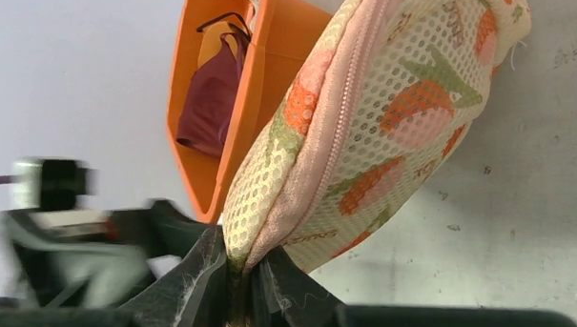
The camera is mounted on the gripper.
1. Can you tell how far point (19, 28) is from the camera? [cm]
approximately 72.7 centimetres
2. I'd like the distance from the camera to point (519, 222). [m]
approximately 0.253 metres
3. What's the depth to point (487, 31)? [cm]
approximately 15.8 centimetres
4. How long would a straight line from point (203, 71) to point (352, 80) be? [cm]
approximately 50.7 centimetres
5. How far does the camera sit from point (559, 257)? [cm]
approximately 23.1 centimetres
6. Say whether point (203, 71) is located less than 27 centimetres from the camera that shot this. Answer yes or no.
no
